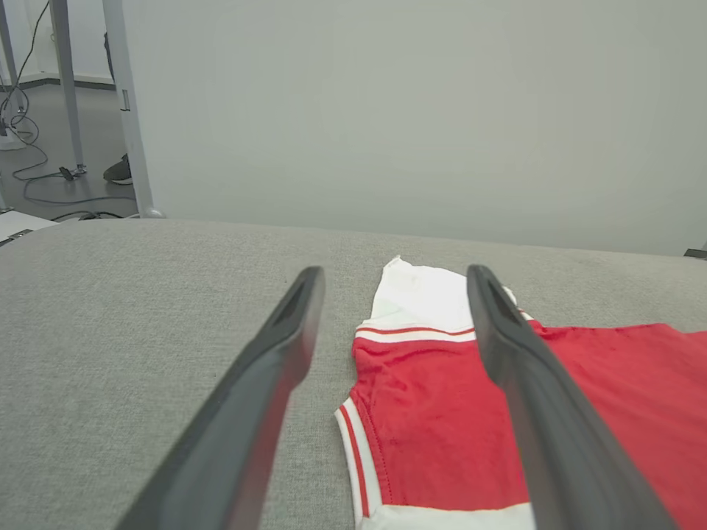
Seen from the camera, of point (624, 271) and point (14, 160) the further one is point (14, 160).
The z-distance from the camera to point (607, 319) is 33.4 centimetres.
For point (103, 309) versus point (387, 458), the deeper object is point (103, 309).
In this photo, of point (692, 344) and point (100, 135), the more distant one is point (100, 135).
